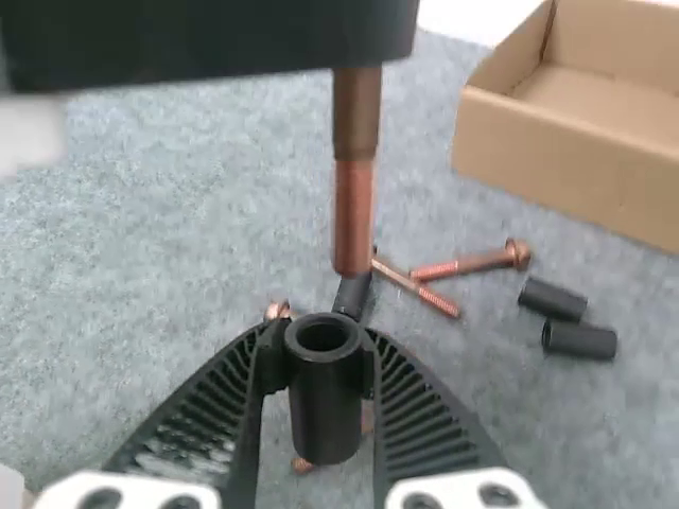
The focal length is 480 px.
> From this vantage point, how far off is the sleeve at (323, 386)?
0.118 m
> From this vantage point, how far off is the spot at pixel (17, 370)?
0.272 m
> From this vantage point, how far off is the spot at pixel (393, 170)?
0.369 m
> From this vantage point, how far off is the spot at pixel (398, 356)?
0.114 m
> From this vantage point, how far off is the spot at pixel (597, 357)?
0.256 m
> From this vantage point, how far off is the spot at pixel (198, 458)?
0.082 m
